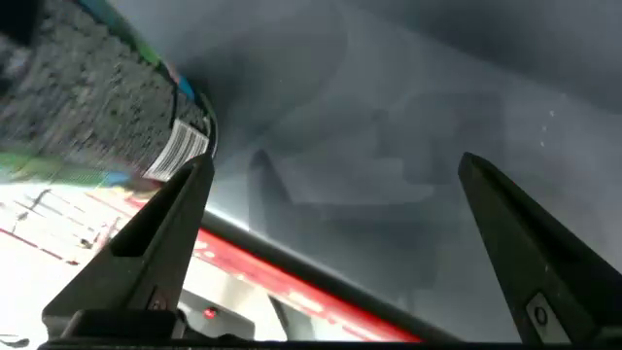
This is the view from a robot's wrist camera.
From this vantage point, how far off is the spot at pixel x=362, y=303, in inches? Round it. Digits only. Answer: 6
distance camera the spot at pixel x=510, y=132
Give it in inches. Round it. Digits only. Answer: 6
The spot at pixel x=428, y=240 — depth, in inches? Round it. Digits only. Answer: 6
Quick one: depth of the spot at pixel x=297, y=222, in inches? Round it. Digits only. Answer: 6
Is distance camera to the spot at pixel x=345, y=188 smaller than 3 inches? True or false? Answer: false
